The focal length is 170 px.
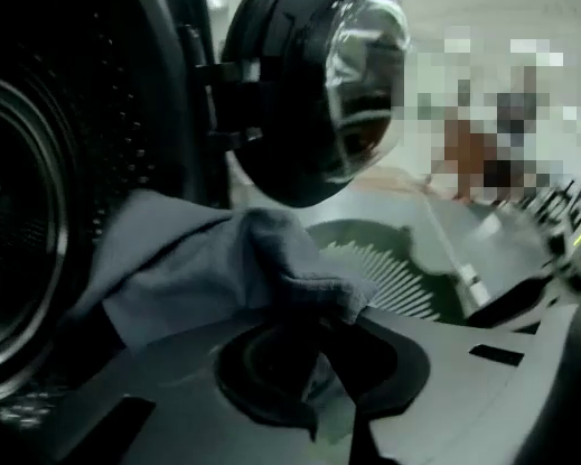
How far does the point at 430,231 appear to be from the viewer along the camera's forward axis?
2.022ft

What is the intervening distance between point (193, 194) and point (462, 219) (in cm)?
116.1

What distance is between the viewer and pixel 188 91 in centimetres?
10.8

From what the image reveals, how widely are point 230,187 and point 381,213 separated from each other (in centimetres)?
68.1

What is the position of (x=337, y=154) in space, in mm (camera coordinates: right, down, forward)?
(60, -102, 199)

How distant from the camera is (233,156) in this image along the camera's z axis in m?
0.192

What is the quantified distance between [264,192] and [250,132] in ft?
0.287

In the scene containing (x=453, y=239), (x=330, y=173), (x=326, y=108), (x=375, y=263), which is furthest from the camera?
(x=453, y=239)

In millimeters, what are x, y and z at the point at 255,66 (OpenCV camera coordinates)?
(-38, -156, 119)

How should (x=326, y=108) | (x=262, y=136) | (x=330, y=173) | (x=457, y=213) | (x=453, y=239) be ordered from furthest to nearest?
(x=457, y=213)
(x=453, y=239)
(x=330, y=173)
(x=262, y=136)
(x=326, y=108)

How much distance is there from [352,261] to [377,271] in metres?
0.065

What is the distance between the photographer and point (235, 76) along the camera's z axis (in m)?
0.115

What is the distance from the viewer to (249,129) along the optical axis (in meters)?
0.166

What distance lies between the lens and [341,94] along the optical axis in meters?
0.152

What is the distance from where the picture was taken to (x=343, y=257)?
35.2 centimetres

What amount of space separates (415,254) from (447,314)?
12.1 centimetres

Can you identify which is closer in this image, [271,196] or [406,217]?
[271,196]

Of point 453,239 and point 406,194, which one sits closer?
point 453,239

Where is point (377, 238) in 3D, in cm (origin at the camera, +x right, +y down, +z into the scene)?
(16.4, 1.3, 29.5)

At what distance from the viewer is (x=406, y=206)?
72.3 centimetres

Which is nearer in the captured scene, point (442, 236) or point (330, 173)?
point (330, 173)

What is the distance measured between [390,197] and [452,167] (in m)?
0.619

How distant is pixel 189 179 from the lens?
16.3cm
